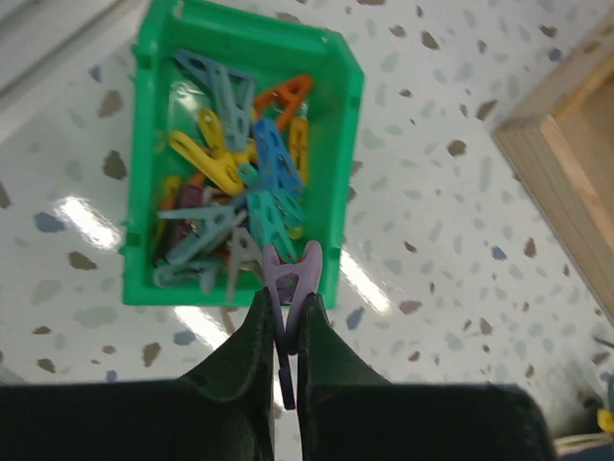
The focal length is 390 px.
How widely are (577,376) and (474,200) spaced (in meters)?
0.247

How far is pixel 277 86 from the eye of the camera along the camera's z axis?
0.271 m

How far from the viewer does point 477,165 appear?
344 mm

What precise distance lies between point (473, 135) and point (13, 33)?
0.344 meters

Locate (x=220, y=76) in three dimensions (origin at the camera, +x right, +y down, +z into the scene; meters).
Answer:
(-0.055, -0.098, 0.248)

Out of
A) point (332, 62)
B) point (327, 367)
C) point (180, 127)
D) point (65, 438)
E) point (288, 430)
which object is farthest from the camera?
point (288, 430)

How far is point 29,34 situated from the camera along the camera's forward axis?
0.806 ft

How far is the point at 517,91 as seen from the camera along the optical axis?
346 mm

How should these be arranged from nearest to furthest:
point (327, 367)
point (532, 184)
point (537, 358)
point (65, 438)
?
point (65, 438), point (327, 367), point (532, 184), point (537, 358)

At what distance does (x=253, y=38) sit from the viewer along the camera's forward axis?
24.0cm

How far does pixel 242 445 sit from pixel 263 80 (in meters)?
0.259

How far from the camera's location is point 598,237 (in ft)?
1.093

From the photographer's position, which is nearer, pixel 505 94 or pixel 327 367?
pixel 327 367

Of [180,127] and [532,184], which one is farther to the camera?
[532,184]

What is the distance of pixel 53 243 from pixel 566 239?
43.7 centimetres

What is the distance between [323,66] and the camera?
262 millimetres

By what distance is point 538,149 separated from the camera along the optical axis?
0.311 metres

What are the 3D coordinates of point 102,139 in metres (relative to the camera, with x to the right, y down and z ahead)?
(-0.137, -0.061, 0.262)

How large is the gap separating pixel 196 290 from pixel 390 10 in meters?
0.260

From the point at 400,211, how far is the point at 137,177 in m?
0.211

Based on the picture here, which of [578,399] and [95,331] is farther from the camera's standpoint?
[578,399]

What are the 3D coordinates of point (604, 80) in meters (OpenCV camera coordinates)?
(0.242, -0.122, 0.307)

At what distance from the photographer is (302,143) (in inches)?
10.97
